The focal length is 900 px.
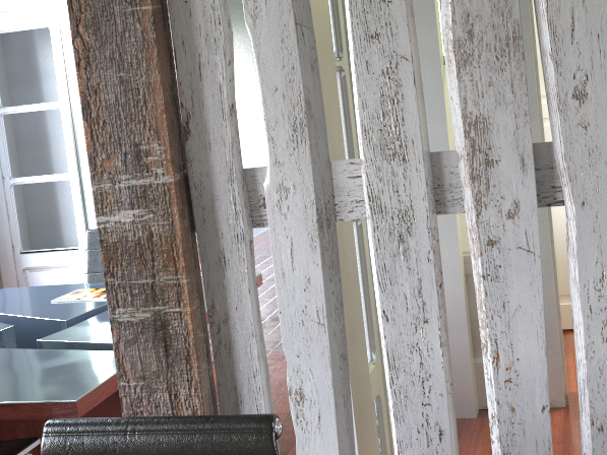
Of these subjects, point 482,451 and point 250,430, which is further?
point 482,451

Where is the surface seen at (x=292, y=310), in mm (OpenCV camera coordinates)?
(-20, 161, 1783)

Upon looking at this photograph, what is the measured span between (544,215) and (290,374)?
2.37m

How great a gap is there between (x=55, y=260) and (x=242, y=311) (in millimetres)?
4054

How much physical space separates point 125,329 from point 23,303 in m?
2.81

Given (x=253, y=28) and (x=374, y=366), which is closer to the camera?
(x=253, y=28)

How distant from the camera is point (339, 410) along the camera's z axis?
1.80m

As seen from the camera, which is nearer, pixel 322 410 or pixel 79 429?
pixel 79 429

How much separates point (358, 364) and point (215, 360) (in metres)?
0.43

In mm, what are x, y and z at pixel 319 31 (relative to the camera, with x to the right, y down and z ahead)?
(36, -442, 2009)

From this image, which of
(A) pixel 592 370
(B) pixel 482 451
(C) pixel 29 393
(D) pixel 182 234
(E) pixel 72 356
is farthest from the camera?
(B) pixel 482 451

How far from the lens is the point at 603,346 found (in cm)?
162

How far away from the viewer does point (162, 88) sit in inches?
68.1

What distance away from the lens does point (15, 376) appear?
324 centimetres

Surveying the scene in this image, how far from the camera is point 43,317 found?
4112 millimetres

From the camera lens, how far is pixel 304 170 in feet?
5.65

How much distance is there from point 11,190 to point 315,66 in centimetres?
433

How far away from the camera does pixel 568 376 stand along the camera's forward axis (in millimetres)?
4399

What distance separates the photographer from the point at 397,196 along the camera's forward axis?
168 centimetres

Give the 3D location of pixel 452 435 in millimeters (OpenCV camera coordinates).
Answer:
(287, 396, 1740)

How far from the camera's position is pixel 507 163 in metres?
1.61

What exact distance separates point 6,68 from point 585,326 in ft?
16.6

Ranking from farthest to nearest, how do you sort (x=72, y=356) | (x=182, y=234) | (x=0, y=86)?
(x=0, y=86) > (x=72, y=356) > (x=182, y=234)
